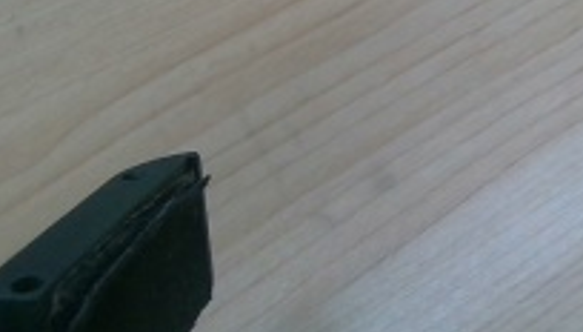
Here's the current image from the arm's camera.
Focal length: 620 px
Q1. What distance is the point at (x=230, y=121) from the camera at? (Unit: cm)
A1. about 16.2 cm

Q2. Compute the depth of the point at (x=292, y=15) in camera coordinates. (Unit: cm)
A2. about 17.3 cm

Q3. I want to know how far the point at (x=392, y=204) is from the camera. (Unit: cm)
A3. about 14.2 cm

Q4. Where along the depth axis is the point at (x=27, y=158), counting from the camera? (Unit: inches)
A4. about 6.7 in

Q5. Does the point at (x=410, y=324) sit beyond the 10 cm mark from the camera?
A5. yep

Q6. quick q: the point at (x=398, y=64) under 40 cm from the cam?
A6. yep

